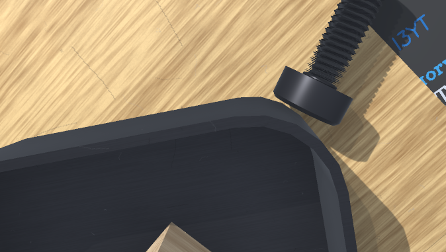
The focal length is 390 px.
Query: I'd like the distance from the camera to the point at (139, 202).
A. 9.0 in B. 17.5 in C. 33.8 in
Result: A
Query: The bolt @ (336, 50) is less than 10 in from camera, true?
A. No B. Yes
Result: B
Query: Distance of the point at (343, 41) from the lens?
A. 15.2 in B. 3.4 in C. 31.9 in D. 7.2 in
Result: D
Query: Would you say the point at (184, 174) sits under 20 in away from the camera?
A. No B. Yes
Result: B
